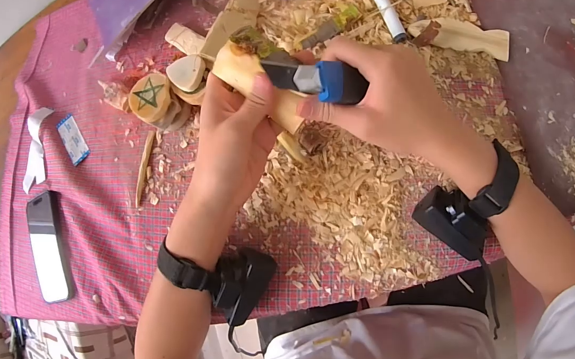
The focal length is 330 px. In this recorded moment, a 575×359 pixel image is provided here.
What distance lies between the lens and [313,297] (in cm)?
28.8

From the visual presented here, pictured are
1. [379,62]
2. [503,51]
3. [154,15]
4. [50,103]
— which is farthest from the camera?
[50,103]

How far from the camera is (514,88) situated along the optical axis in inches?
10.45

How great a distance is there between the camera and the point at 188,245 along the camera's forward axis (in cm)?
24.9

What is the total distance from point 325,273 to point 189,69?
236mm

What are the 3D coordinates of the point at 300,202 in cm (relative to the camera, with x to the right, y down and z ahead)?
(1.2, 2.2, 30.3)

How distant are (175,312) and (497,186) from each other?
27.9 cm

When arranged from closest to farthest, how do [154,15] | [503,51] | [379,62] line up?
[379,62] < [503,51] < [154,15]

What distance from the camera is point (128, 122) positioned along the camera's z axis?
360 millimetres

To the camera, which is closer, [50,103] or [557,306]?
[557,306]

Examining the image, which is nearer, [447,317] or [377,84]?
[377,84]

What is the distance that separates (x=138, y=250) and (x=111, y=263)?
0.134 feet

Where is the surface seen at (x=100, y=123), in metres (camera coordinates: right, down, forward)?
(-0.244, -0.069, 0.370)

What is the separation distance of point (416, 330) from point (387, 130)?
11.92 inches

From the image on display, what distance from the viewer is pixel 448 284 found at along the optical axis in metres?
0.431

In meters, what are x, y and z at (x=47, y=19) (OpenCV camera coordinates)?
(-0.473, -0.298, 0.446)

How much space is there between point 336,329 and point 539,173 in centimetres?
33.8

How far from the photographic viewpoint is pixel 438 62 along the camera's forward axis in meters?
0.294

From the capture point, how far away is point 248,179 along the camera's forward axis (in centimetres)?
25.6

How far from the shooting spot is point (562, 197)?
24.9 cm

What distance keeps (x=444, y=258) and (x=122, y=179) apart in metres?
0.354

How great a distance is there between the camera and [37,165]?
0.384m
